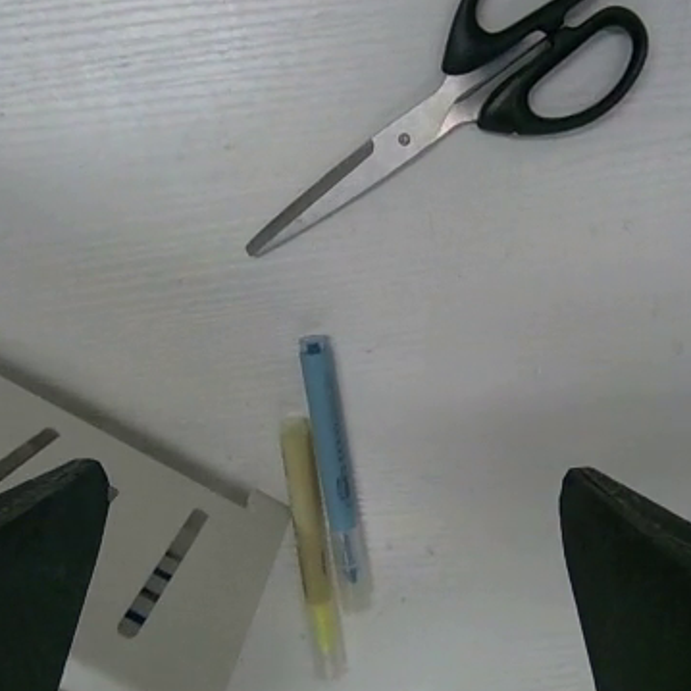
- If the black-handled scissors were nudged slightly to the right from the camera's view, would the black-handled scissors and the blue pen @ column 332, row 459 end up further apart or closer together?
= further apart
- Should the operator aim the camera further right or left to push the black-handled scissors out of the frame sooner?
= left
